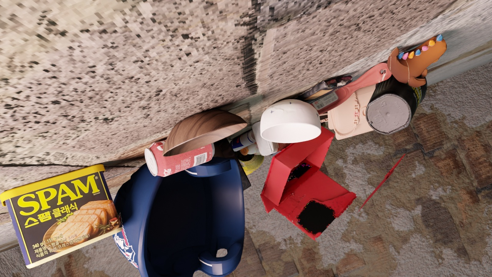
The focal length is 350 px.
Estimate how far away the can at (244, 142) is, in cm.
90.9
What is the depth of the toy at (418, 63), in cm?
55.8
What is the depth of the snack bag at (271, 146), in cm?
86.6
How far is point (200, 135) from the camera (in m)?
0.455
